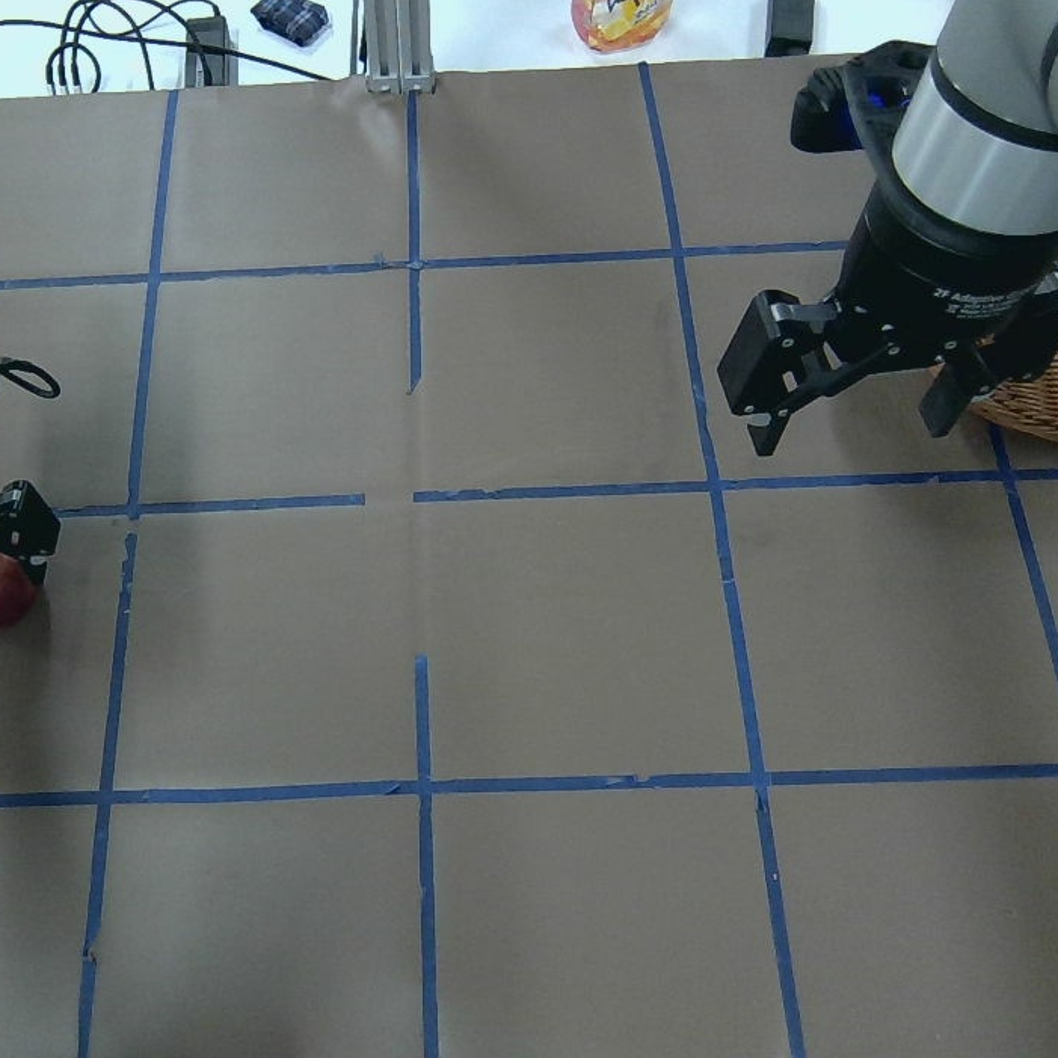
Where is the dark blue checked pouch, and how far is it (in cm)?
(296, 18), 120.8 cm
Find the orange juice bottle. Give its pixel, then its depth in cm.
(608, 8), 114.6 cm
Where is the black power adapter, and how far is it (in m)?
(788, 8), 1.158 m
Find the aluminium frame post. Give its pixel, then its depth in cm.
(394, 5), 97.5 cm
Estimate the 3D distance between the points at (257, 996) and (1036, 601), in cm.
66.2
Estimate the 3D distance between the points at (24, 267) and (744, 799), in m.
0.788
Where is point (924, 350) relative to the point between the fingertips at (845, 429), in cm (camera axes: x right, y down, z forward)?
0.5, -3.0, -7.2
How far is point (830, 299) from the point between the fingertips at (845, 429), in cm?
10.7
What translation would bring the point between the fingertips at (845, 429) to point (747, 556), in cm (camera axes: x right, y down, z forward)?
4.7, 7.8, 29.6
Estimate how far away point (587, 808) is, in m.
0.771
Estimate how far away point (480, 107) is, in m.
1.052
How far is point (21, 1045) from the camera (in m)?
0.727
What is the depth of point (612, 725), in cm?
79.8
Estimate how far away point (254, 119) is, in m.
1.068
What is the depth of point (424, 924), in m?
0.743
